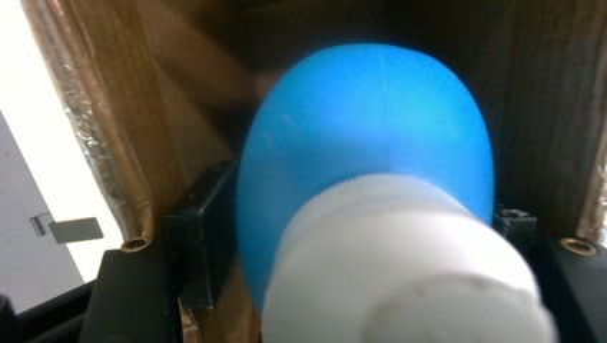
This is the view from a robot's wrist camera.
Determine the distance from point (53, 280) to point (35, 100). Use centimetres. 20.1 centimetres
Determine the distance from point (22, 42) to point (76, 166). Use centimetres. 9.9 centimetres
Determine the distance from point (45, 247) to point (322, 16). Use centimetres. 35.0 centimetres
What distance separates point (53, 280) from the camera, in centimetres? 33.1 centimetres
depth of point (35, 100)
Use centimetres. 24.5 centimetres
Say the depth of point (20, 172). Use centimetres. 28.9 centimetres
